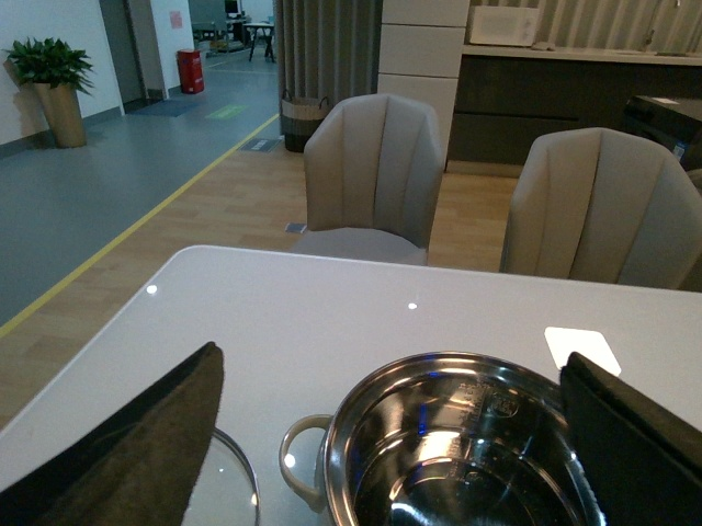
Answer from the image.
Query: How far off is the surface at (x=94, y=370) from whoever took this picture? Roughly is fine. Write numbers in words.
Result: fifty-eight centimetres
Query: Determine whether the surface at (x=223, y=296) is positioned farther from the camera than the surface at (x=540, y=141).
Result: no
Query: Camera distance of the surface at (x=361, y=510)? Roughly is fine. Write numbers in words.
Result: thirty-six centimetres
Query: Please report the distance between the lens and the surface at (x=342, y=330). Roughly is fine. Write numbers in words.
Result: sixty-seven centimetres
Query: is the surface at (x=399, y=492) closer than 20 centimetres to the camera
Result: no
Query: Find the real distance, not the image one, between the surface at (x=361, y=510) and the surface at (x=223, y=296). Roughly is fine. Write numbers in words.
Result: forty-six centimetres
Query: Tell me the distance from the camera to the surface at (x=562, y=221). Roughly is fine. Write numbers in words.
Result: one hundred eighteen centimetres
